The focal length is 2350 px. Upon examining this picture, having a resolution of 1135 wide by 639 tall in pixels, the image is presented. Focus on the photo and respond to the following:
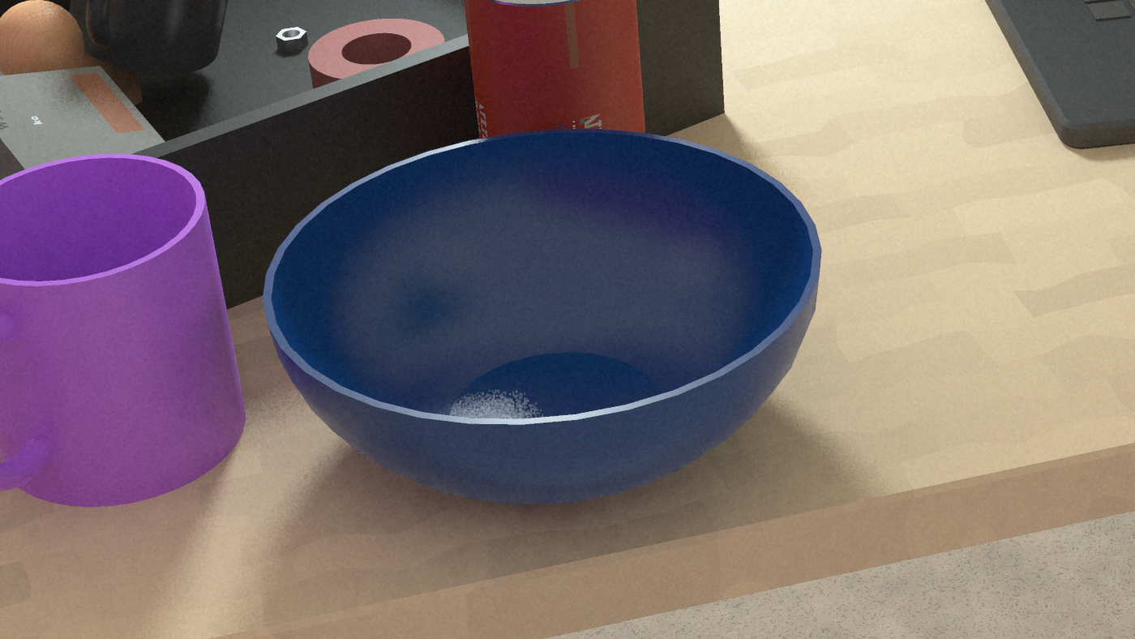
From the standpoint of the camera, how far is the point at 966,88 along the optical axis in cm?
104.0

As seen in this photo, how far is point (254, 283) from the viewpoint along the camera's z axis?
36.85 inches

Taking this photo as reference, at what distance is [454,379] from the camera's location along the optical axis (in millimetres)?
870

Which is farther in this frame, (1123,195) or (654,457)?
(1123,195)

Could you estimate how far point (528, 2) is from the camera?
87.3 cm

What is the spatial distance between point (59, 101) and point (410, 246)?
0.624 feet

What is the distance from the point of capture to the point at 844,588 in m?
1.82

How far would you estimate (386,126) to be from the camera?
3.083ft

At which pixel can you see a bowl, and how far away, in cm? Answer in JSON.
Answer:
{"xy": [546, 310], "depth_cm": 89.5}

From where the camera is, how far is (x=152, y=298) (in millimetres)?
796

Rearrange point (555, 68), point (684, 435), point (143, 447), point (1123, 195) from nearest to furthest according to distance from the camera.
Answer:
point (684, 435) < point (143, 447) < point (555, 68) < point (1123, 195)

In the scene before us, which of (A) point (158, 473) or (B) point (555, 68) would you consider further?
(B) point (555, 68)

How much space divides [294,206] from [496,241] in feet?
0.29

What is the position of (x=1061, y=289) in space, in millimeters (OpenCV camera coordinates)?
(189, -11, 897)

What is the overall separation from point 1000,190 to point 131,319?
370 millimetres

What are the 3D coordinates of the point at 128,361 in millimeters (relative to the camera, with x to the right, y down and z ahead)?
(-150, 14, 801)

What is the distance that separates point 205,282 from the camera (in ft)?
2.68

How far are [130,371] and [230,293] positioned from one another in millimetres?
133
